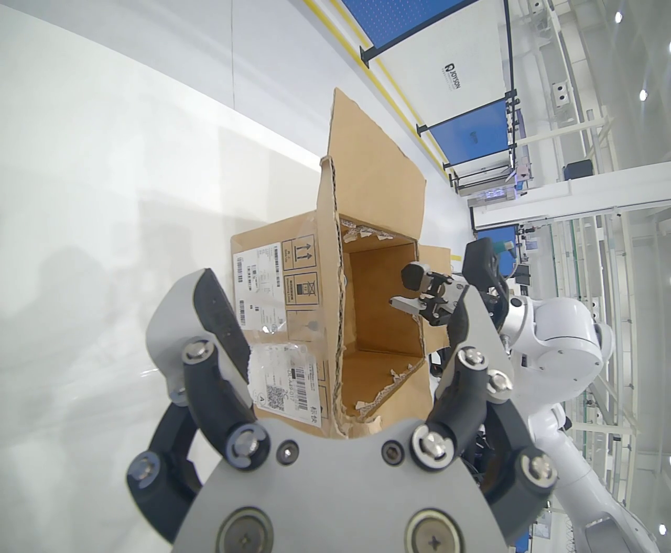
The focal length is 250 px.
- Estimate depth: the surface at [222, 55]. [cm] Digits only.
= 101.3
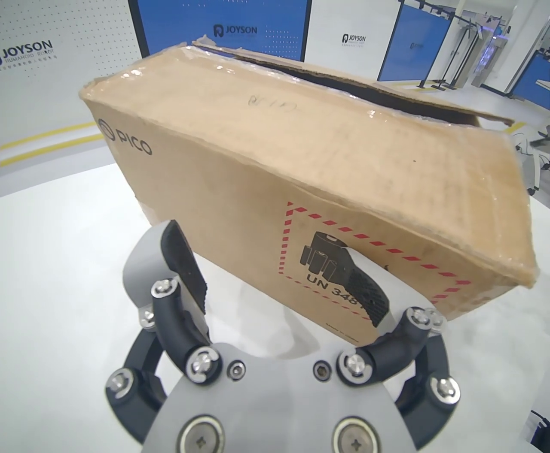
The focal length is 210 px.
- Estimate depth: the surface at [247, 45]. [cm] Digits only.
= 177.6
